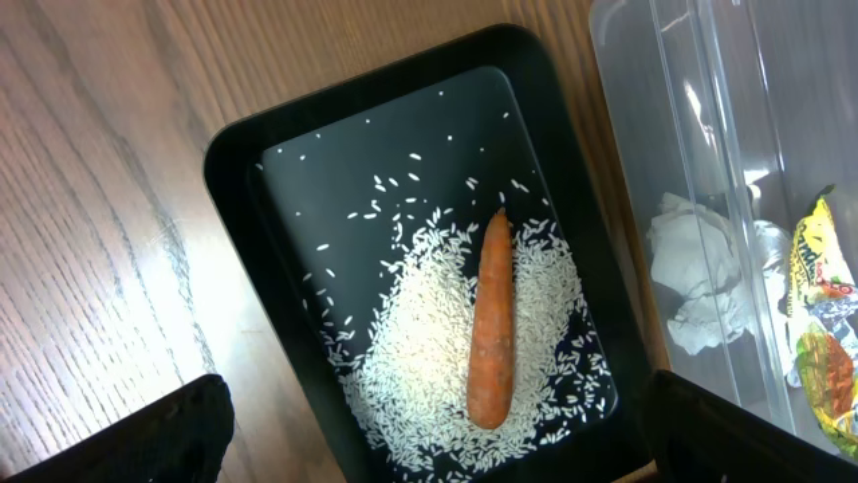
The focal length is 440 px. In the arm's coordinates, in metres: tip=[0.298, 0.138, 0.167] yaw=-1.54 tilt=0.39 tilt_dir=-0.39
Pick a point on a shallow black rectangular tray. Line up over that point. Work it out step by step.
Shallow black rectangular tray: at (492, 69)
Going straight down, the gripper lands at: (383, 268)
Offset right in the image ≈ 0.066 m
Offset up in the image ≈ 0.121 m
Image right, in the arm's axes = (cos(yaw), sin(yaw)) = (cos(-1.54), sin(-1.54)) = (0.031, -1.000)
Image up, in the arm's axes = (-sin(yaw), cos(yaw)) = (1.000, 0.031)
Move = offset right · image right + offset up · image up = 0.066 · (0.031, -1.000) + 0.121 · (1.000, 0.031) = (0.123, -0.062) m
Goal = tip + move = (0.298, 0.138) + (0.123, -0.062) = (0.421, 0.076) m
Length of the move = √(0.123² + (-0.062)²) = 0.138 m
Lined up already (within 0.02 m)? 0.138 ≥ 0.02, so no
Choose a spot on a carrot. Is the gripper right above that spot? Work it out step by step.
Carrot: at (492, 344)
Going straight down, the gripper lands at: (383, 268)
Offset right in the image ≈ 0.063 m
Offset up in the image ≈ -0.042 m
Image right, in the arm's axes = (cos(yaw), sin(yaw)) = (cos(-1.54), sin(-1.54)) = (0.031, -1.000)
Image up, in the arm's axes = (-sin(yaw), cos(yaw)) = (1.000, 0.031)
Move = offset right · image right + offset up · image up = 0.063 · (0.031, -1.000) + (-0.042) · (1.000, 0.031) = (-0.040, -0.064) m
Goal = tip + move = (0.298, 0.138) + (-0.040, -0.064) = (0.258, 0.074) m
Length of the move = √((-0.040)² + (-0.064)²) = 0.075 m
Lined up (within 0.02 m)? 0.075 ≥ 0.02, so no
